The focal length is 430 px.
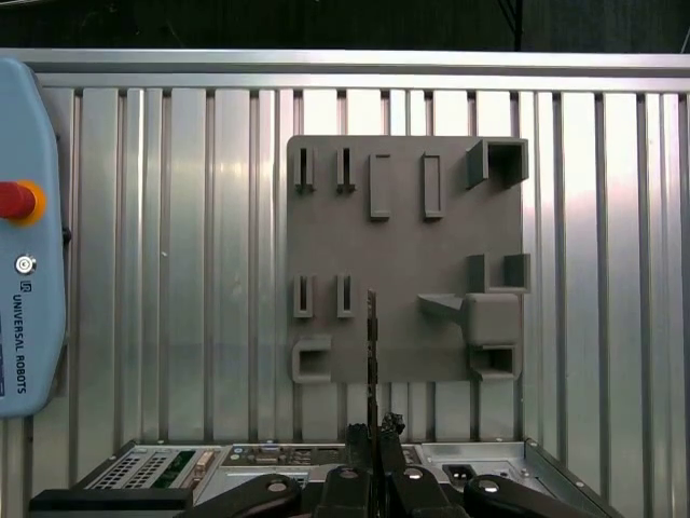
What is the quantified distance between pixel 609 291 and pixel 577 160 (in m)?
0.123

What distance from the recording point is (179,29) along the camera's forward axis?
1.184 m

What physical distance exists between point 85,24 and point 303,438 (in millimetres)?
1338

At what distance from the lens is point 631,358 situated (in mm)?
382

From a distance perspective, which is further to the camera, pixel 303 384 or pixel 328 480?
pixel 303 384

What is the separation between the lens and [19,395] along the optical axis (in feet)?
1.108

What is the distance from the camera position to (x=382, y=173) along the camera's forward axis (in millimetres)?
368

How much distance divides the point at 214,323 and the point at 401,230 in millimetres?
184

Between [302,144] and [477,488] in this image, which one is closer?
[477,488]

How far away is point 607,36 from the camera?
48.56 inches

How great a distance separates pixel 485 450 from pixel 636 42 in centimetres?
139.6

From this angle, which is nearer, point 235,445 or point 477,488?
point 477,488

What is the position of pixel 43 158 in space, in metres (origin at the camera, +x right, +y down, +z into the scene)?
(-0.242, -0.086, 0.341)

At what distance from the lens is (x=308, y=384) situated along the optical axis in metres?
0.377

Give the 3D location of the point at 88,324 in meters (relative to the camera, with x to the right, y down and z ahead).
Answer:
(-0.225, 0.053, 0.374)

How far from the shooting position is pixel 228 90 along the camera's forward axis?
1.261 ft

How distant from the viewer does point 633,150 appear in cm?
38.8

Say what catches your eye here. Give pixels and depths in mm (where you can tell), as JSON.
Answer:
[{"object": "fixture plate", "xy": [403, 260], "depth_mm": 375}, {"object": "teach pendant", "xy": [23, 237], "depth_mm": 339}, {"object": "ram", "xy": [372, 344]}]
